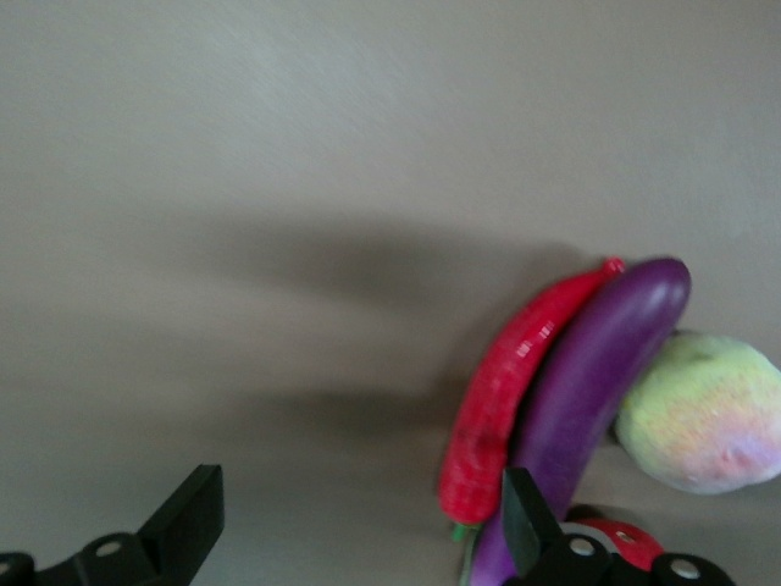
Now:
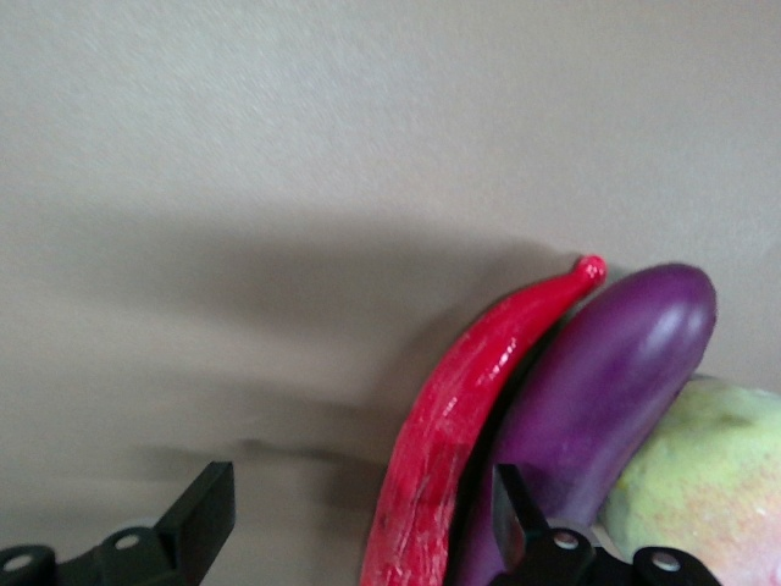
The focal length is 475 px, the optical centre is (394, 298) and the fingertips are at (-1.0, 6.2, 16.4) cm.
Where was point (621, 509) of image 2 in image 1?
[626, 421]
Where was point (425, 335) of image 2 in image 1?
[485, 315]
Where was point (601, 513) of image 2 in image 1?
[612, 426]
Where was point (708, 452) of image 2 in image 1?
[683, 378]
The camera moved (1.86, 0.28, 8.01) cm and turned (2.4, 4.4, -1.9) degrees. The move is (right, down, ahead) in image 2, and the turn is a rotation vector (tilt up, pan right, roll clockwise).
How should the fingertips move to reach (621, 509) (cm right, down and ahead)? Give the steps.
Same point in image 1: (626, 421)
Lens distortion: small
With the camera's turn undone = (626, 421) rotated by (-2.4, -4.4, 1.9) degrees = (580, 445)
Disparity in y = 445 - 509 = -64 px
Pixels from centre = 445 - 298 = 147 px
Depth = (focal length * move down - pixels from centre * move ahead) / disparity = (475 * 0.28 - 147 * 8.01) / (-64) = (133 - 1177.47) / (-64) = -1044.47 / (-64) = 16.3 cm
Right of the camera: about 8.0 cm
Down from the camera: about 7.4 cm
From the fingertips = (right, down, depth) - fingertips = (8.0, 7.4, 16.3) - (-1.0, 6.2, 16.4) = (9.0, 1.2, -0.1) cm
Between the fingers? no
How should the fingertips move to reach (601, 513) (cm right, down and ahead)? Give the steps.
Same point in image 1: (612, 426)
Lens distortion: small
With the camera's turn undone = (612, 426) rotated by (-2.4, -4.4, 1.9) degrees = (567, 450)
Disparity in y = 450 - 513 = -63 px
Pixels from centre = 450 - 298 = 152 px
Depth = (focal length * move down - pixels from centre * move ahead) / disparity = (475 * 0.28 - 152 * 8.01) / (-63) = (133 - 1217.52) / (-63) = -1084.52 / (-63) = 17.2 cm
Right of the camera = (x - centre x) * depth / focal length = (601 - 394) * 17.2 / 475 = 7.5 cm
Down from the camera = (y - centre y) * depth / focal length = (513 - 298) * 17.2 / 475 = 7.8 cm
From the fingertips = (right, down, depth) - fingertips = (7.5, 7.8, 17.2) - (-1.0, 6.2, 16.4) = (8.5, 1.6, 0.8) cm
Between the fingers? no
